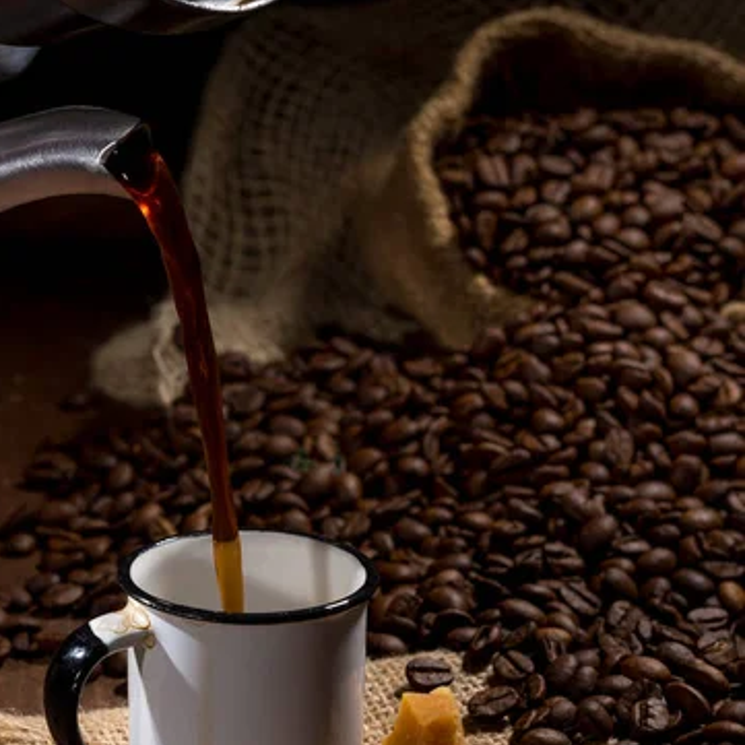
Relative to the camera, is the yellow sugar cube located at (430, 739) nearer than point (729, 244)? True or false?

true

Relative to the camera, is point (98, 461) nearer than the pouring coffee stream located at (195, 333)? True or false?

false

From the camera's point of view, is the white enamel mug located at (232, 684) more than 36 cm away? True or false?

true

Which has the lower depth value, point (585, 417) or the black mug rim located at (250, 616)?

the black mug rim located at (250, 616)

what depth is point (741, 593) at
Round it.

approx. 28 in

